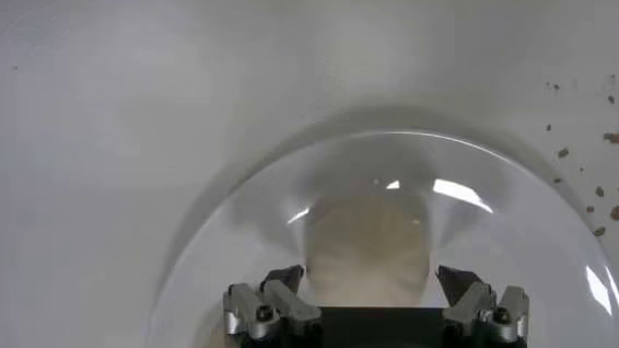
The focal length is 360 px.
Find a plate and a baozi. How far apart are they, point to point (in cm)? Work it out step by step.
Plate: pixel (525, 238), depth ~ 24.7 cm
Baozi: pixel (366, 250), depth ~ 24.3 cm
Gap across the image ~ 10.9 cm
Depth gap = 24.7 - 24.3 = 0.4 cm
Total distance = sqrt(gap across the image**2 + depth gap**2) = sqrt(10.9**2 + 0.4**2) = 10.9 cm
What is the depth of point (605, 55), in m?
0.268
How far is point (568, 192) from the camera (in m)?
0.265
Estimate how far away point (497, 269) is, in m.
0.252
